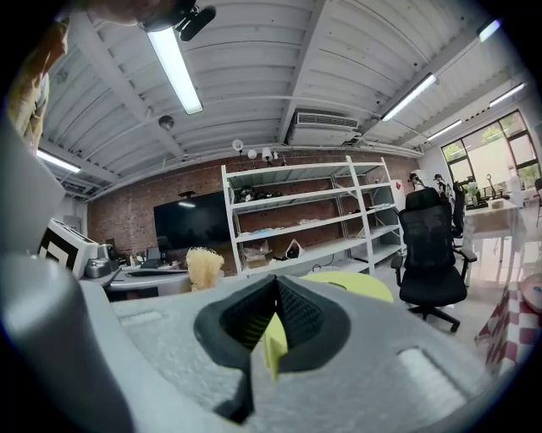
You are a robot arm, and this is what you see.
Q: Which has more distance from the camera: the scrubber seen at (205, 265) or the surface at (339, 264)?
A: the surface at (339, 264)
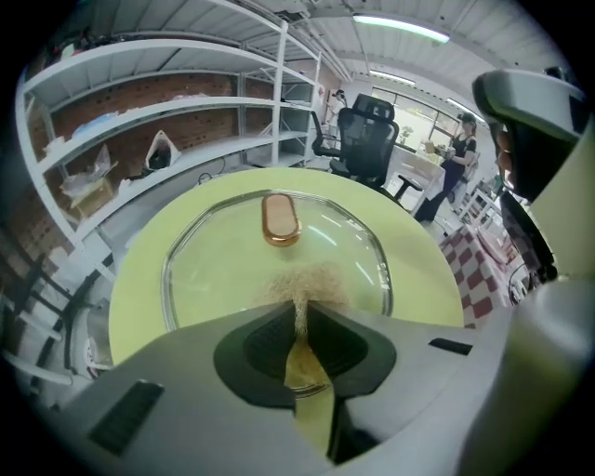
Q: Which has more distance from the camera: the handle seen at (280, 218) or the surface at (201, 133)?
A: the surface at (201, 133)
